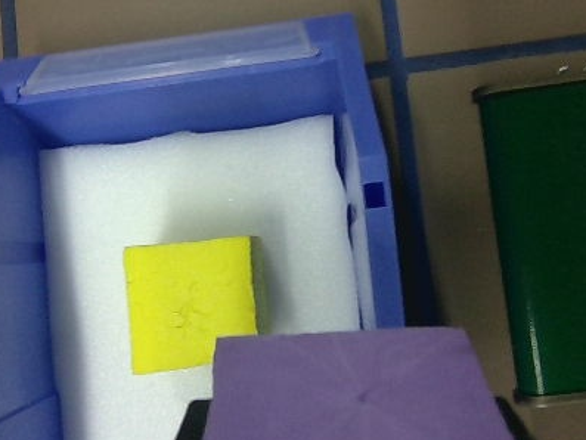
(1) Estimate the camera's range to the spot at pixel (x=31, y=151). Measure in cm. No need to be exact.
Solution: approx. 38 cm
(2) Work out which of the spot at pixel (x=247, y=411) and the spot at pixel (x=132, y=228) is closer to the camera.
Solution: the spot at pixel (x=247, y=411)
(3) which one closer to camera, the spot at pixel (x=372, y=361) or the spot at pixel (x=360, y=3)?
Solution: the spot at pixel (x=372, y=361)
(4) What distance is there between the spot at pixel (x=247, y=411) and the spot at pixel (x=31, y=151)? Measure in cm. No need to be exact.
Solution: approx. 29 cm
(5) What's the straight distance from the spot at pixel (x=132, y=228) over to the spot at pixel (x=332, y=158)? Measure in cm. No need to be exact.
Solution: approx. 12 cm
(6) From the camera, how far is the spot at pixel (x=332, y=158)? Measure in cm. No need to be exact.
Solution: approx. 38 cm
